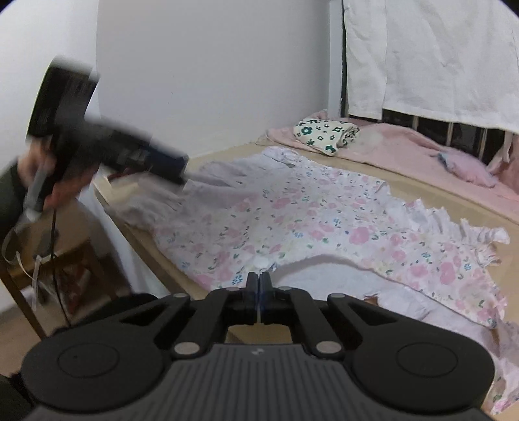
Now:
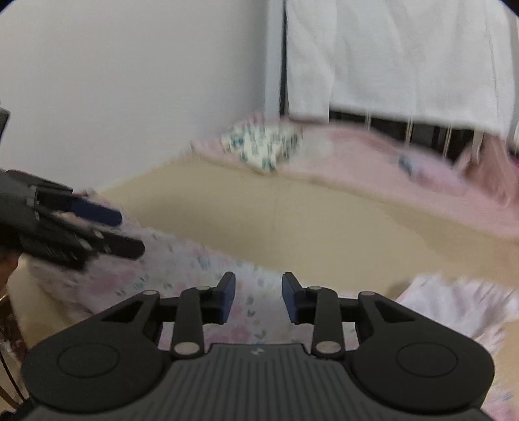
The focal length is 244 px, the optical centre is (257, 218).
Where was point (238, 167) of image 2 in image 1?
[306, 149]
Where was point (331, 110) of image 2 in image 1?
[384, 111]
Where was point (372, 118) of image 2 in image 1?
[419, 120]
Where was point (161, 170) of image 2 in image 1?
[241, 147]
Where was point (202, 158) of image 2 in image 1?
[276, 142]
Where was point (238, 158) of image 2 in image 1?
[307, 141]
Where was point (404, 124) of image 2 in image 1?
[446, 124]
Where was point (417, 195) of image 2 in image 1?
[450, 180]
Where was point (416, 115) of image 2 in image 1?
[455, 115]
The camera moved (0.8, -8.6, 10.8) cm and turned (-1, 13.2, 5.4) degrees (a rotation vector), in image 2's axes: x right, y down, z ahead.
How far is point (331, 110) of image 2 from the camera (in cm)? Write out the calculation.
Match in image 1: (384, 111)
Lens distortion: too large to triangulate
Depth ≈ 63.8 cm
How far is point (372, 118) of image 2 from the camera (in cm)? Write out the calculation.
Match in image 1: (419, 120)
Lens distortion: too large to triangulate
Depth ≈ 63.4 cm
